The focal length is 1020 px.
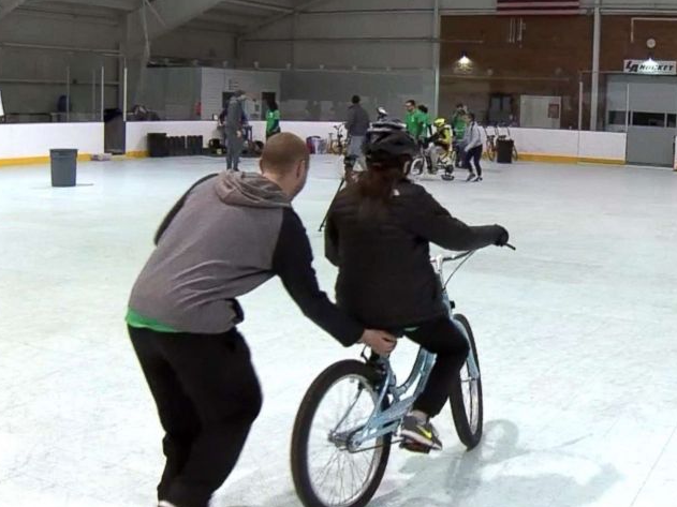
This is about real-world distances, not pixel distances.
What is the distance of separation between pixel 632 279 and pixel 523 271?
0.96 meters

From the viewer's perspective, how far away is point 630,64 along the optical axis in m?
28.3

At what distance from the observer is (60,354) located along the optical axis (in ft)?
19.6

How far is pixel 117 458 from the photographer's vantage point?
14.0 feet

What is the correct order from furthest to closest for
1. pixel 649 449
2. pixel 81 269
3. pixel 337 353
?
pixel 81 269 > pixel 337 353 > pixel 649 449

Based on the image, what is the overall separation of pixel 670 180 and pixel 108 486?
739 inches

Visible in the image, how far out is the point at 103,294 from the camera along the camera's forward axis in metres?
7.78

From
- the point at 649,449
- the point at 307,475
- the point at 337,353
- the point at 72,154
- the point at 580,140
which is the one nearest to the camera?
the point at 307,475

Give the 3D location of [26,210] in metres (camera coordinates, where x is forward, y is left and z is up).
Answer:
(13.07, 3.95, 0.54)

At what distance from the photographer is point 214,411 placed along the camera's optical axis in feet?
10.2

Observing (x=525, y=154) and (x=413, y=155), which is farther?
(x=525, y=154)

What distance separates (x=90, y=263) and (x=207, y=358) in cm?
640

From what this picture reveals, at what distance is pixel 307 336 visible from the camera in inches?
256

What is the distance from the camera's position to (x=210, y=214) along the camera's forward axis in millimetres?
3063

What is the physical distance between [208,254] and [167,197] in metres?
12.3

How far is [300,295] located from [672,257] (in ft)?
26.2

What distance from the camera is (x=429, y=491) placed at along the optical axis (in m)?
3.93

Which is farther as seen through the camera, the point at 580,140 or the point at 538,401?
the point at 580,140

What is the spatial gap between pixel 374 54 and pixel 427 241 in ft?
99.3

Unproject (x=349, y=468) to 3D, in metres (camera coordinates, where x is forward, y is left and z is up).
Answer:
(3.64, -0.04, -0.77)

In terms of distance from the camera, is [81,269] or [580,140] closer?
[81,269]

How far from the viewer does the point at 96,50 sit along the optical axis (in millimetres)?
29551

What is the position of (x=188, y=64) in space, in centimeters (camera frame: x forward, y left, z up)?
(3211, 469, 590)
